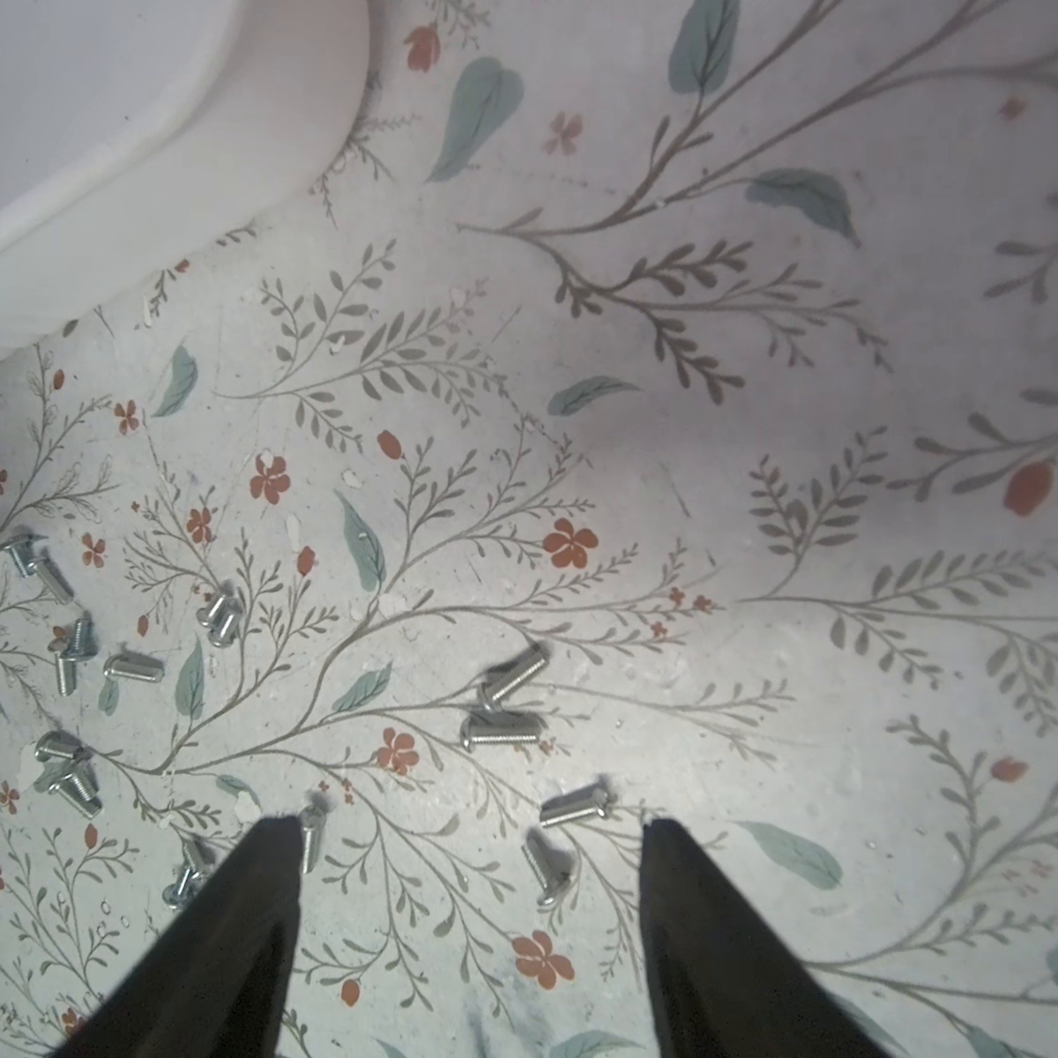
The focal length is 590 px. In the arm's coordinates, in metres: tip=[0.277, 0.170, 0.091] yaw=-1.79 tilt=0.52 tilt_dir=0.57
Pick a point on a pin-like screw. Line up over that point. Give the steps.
Pin-like screw: pixel (487, 729)
Going straight down, the gripper lands at: (578, 675)
Offset right in the picture: about -0.026 m
Offset up in the picture: about -0.018 m
Picture right, in the arm's axes = (cos(yaw), sin(yaw)) = (cos(-1.79), sin(-1.79)) = (-0.217, -0.976)
Picture up, in the arm's axes = (-sin(yaw), cos(yaw)) = (0.976, -0.217)
Move = offset right * picture right + offset up * picture up = -0.026 * (-0.217, -0.976) + (-0.018) * (0.976, -0.217) = (-0.012, 0.029) m
Target = tip + move = (0.277, 0.170) + (-0.012, 0.029) = (0.265, 0.199) m
Length of the move = sqrt((-0.012)^2 + 0.029^2) = 0.031 m
Lined up before the move (within 0.02 m)? 0.031 >= 0.02, so no
